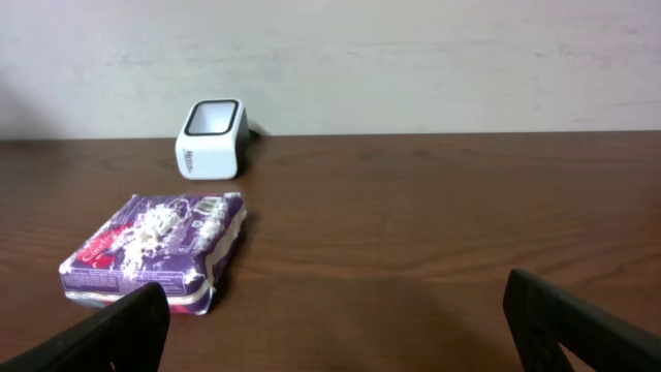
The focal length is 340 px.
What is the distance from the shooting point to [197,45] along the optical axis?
1.823 feet

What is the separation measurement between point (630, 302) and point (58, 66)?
2.828 feet

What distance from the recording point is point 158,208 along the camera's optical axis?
1.106 ft

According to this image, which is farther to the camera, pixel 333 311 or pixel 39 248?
pixel 39 248

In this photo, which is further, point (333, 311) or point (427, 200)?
point (427, 200)

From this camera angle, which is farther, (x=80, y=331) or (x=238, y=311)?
(x=238, y=311)

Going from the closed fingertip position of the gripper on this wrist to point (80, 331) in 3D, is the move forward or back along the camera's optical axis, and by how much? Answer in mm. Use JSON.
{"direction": "back", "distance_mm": 28}

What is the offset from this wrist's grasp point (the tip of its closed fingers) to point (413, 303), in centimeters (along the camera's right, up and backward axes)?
(7.6, -6.9, -19.8)

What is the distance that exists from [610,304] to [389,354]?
19.5 centimetres

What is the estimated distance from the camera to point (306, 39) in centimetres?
53.6

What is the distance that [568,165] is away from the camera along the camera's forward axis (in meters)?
0.478

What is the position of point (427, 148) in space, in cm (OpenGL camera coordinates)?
(16.4, 6.0, -55.3)

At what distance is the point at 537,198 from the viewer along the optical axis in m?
0.415

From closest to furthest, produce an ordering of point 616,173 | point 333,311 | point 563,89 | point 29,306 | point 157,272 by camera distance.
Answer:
point 157,272
point 333,311
point 29,306
point 616,173
point 563,89

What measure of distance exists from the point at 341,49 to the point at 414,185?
25.3 centimetres

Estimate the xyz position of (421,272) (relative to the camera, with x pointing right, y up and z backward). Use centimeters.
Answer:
(9.1, -8.4, -32.2)

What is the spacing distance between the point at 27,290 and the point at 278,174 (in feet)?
1.010

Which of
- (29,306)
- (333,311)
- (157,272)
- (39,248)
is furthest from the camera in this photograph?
(39,248)

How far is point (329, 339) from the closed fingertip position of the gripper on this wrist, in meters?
0.194

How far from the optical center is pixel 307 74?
56.5cm

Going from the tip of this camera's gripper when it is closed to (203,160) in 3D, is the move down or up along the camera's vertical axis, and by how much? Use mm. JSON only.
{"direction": "up", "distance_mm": 69}

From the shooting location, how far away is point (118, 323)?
7.4cm

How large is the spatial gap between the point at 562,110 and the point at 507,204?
0.904 ft

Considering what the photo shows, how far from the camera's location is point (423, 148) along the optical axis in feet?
1.815

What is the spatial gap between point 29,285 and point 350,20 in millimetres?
522

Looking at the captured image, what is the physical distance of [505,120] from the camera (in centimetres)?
57.7

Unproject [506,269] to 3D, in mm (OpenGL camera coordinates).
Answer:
(172, -81, -320)
